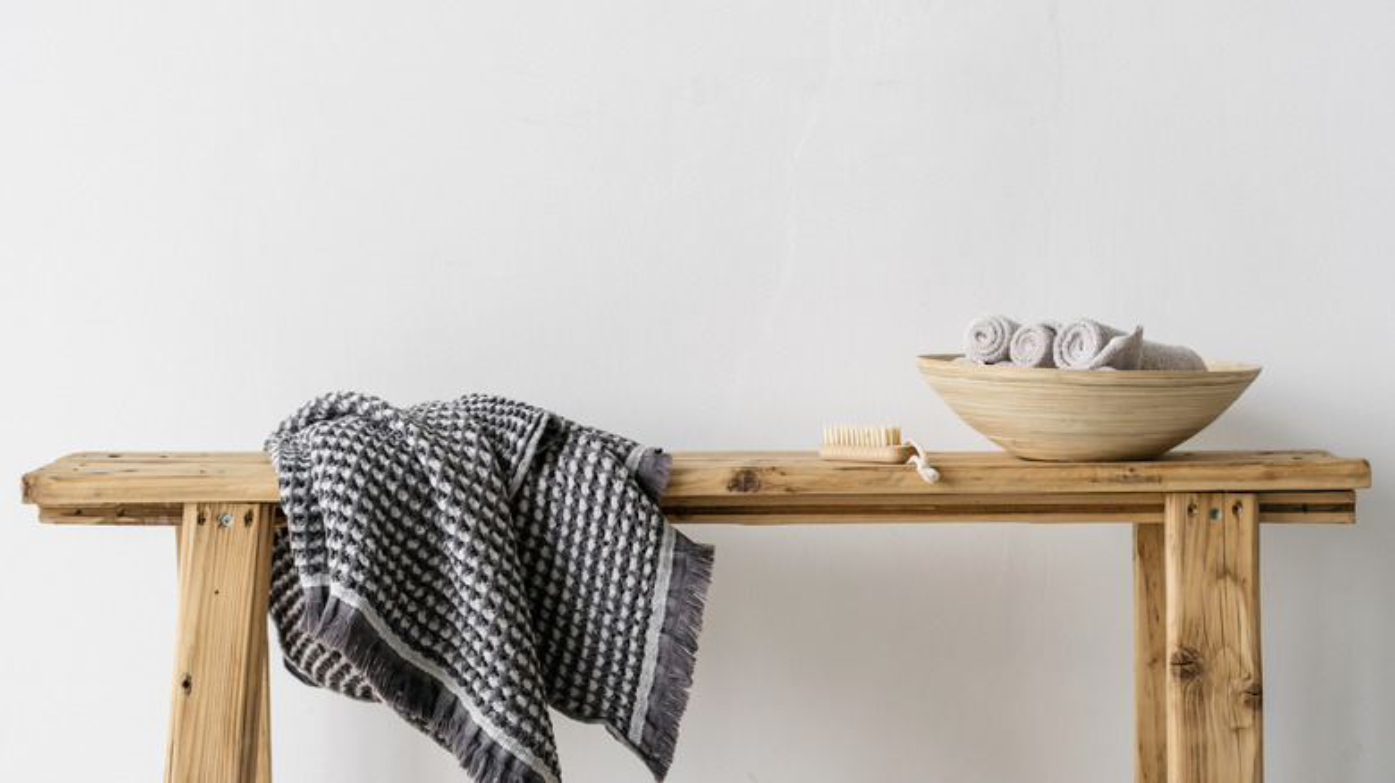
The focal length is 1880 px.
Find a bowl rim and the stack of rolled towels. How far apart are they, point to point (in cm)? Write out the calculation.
Bowl rim: pixel (1084, 376), depth ~ 157.5 cm
Stack of rolled towels: pixel (1070, 347), depth ~ 162.2 cm
Offset across the image ~ 2.5 cm
Depth offset = 162.2 - 157.5 = 4.7 cm
Distance = sqrt(offset across the image**2 + depth offset**2) = sqrt(2.5**2 + 4.7**2) = 5.3 cm
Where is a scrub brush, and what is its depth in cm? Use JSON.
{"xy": [873, 447], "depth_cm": 165.0}
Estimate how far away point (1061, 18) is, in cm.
186.5
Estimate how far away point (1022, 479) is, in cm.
161.0
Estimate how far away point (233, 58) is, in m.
1.86
